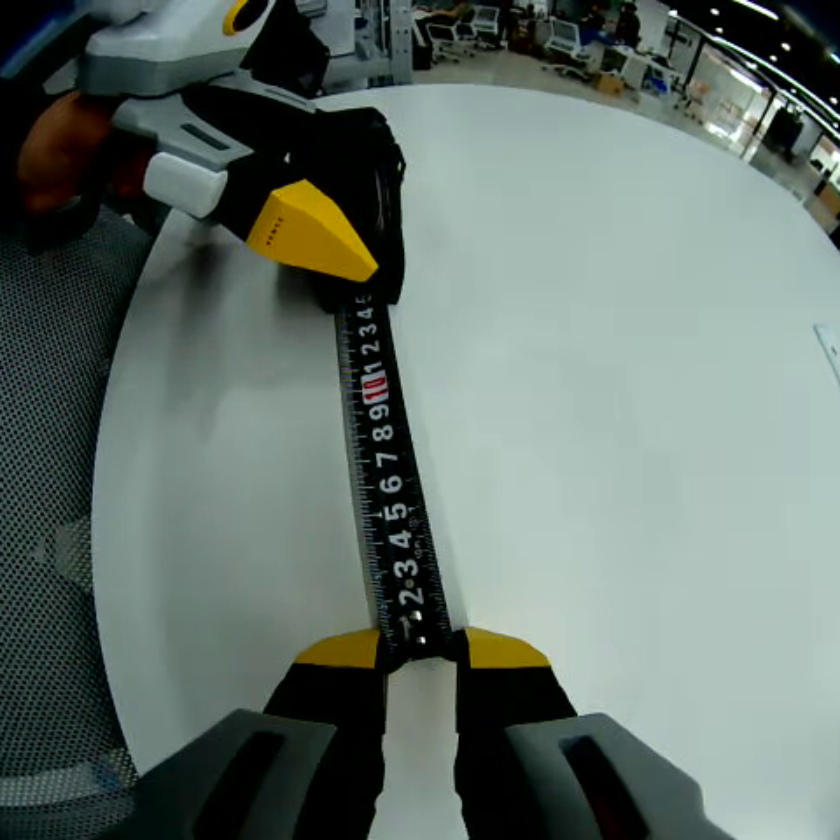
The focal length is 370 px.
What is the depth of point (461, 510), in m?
0.139
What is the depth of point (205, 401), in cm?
15.3
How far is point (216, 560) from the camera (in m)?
0.131
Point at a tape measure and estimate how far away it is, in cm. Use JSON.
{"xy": [392, 524], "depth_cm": 11.9}
